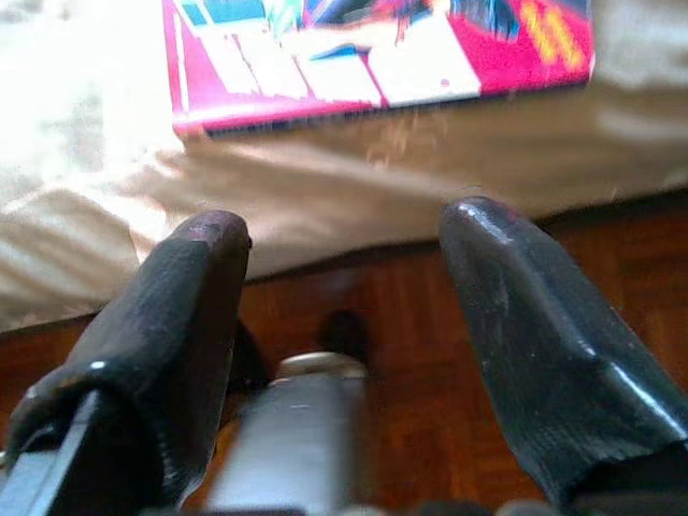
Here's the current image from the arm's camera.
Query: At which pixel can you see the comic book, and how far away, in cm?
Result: <376, 53>, 23.5 centimetres
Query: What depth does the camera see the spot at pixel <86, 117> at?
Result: Roughly 25.3 centimetres from the viewpoint.
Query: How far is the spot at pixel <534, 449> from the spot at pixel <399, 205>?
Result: The distance is about 20.7 centimetres.
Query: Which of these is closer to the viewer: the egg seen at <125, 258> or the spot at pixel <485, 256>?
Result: No egg in view, so I can't say.
